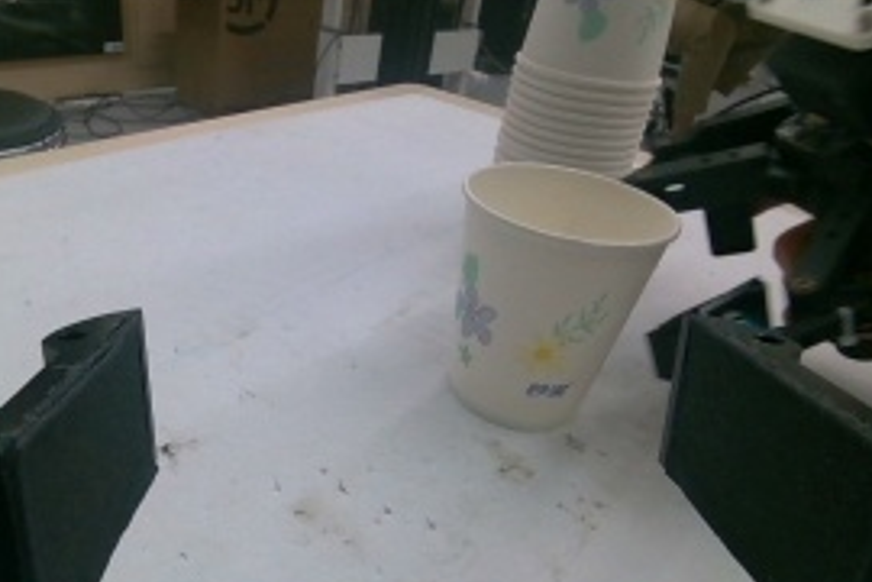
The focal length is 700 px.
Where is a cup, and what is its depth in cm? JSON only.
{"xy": [566, 273], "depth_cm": 22.0}
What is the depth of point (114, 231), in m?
0.361
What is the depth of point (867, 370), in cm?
33.8
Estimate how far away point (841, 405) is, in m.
0.075
